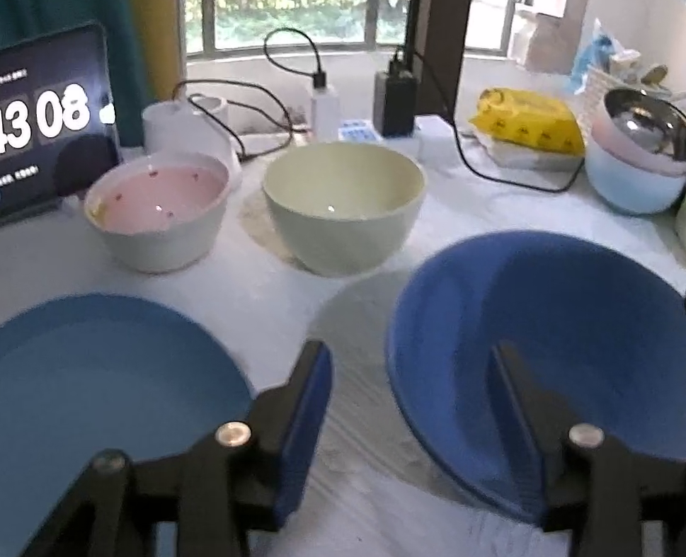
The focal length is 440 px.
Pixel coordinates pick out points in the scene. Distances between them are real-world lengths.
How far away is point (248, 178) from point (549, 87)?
2170 mm

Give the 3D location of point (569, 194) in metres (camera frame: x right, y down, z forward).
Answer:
(0.241, -0.088, 0.413)

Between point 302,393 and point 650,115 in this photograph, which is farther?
point 650,115

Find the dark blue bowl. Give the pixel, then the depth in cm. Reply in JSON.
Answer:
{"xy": [557, 355], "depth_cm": 22.9}

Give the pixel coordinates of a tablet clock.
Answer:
[15, 136]

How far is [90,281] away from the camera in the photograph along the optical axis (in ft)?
0.99

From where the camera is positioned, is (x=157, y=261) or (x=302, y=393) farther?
(x=157, y=261)

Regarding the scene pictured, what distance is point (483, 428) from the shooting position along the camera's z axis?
210mm

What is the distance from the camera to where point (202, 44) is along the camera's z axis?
5.461 ft

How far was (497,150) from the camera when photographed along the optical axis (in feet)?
1.49

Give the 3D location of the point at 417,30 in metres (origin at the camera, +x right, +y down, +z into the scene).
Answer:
(0.097, -0.351, 0.536)

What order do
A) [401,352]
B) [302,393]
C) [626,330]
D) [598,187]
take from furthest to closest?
[598,187], [626,330], [401,352], [302,393]

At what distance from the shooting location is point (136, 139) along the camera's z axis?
44.9 centimetres

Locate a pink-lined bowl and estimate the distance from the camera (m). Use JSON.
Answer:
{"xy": [161, 210], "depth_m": 0.352}

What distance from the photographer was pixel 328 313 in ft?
0.96

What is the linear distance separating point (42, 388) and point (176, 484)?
218mm

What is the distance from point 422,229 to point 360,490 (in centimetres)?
23.1

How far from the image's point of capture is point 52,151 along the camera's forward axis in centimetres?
35.0

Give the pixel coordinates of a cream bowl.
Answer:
[345,207]

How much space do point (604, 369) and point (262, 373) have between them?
0.656 ft

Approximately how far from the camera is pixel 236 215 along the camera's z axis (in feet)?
1.23

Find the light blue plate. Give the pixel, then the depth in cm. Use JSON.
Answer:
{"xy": [76, 405], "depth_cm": 21.9}
